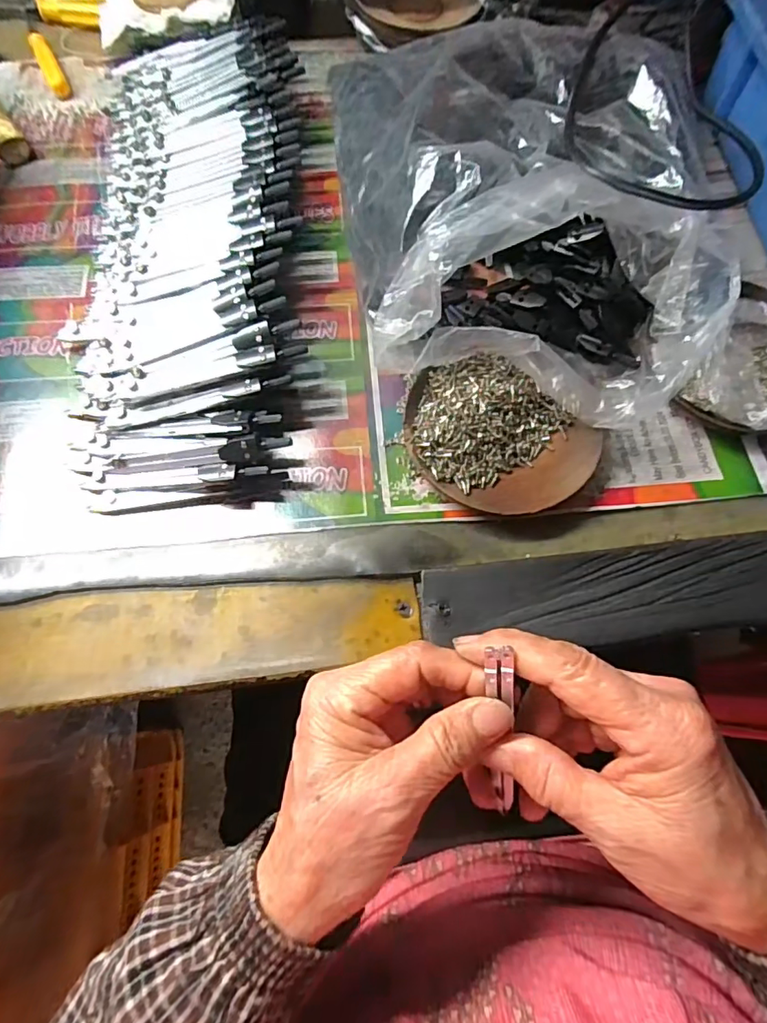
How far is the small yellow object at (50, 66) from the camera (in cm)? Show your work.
Edge pixels: (32, 31), (66, 100)
Real size ~ 6.5 cm
Size in the image = sqrt((66 - 32)**2 + (100 - 31)**2) = 77 px
Focal length ~ 510 px
Depth = focal length * real size / size in the image = 510 * 6.5 / 77 = 43.1 cm
